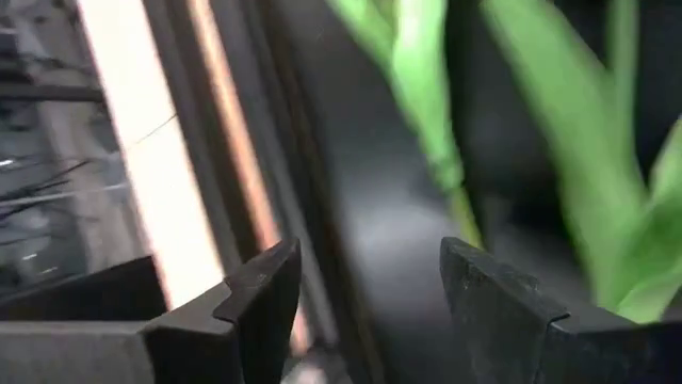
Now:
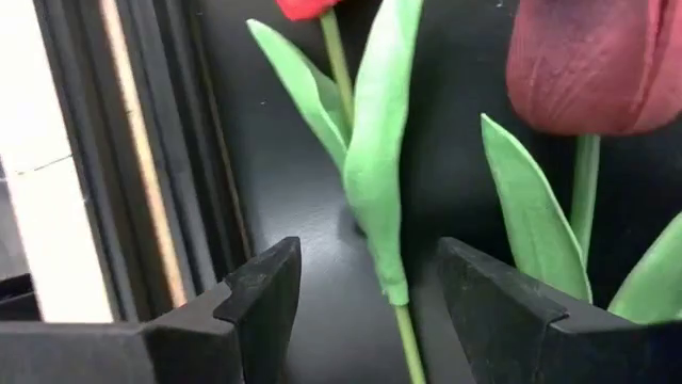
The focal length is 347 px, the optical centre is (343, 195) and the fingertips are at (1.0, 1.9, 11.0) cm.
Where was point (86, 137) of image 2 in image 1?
[183, 95]
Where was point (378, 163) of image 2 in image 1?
[425, 51]
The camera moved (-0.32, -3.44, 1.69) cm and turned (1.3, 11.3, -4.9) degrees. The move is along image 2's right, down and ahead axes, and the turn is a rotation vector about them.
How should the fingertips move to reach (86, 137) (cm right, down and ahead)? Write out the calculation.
Same point in image 1: (183, 95)
Lens distortion: small
Corrected for the turn = (183, 95) rotated by (-1.3, -11.3, 4.9) degrees = (103, 74)
Shift in y = 74 - 137 = -63 px
Pixels from centre = 74 - 195 = -121 px
Depth = (focal length * move down - pixels from centre * move ahead) / shift = (347 * (-3.44) - (-121) * 1.69) / (-63) = (-1193.68 - (-204.49)) / (-63) = -989.19 / (-63) = 15.7 cm
Right of the camera: about -11.8 cm
Down from the camera: about -2.7 cm
Offset = (right, down, depth) - fingertips = (-11.8, -2.7, 15.7) - (1.0, 1.9, 11.0) = (-12.8, -4.6, 4.7) cm
Is that point where the fingertips would close? no
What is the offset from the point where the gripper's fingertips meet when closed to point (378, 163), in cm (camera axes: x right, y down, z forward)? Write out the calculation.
Same point in image 1: (425, 51)
Lens distortion: small
Corrected for the turn = (425, 51) rotated by (-1.3, -11.3, 4.9) degrees = (366, 69)
Shift in y = 69 - 163 = -94 px
Pixels from centre = 69 - 195 = -126 px
Depth = (focal length * move down - pixels from centre * move ahead) / shift = (347 * (-3.44) - (-126) * 1.69) / (-94) = (-1193.68 - (-212.94)) / (-94) = -980.74 / (-94) = 10.4 cm
Right of the camera = (x - centre x) * depth / focal length = (378 - 343) * 10.4 / 347 = 1.0 cm
Down from the camera = (y - centre y) * depth / focal length = (163 - 195) * 10.4 / 347 = -1.0 cm
Offset = (right, down, depth) - fingertips = (1.0, -1.0, 10.4) - (1.0, 1.9, 11.0) = (0.0, -2.9, -0.6) cm
Is that point where the fingertips would close? no
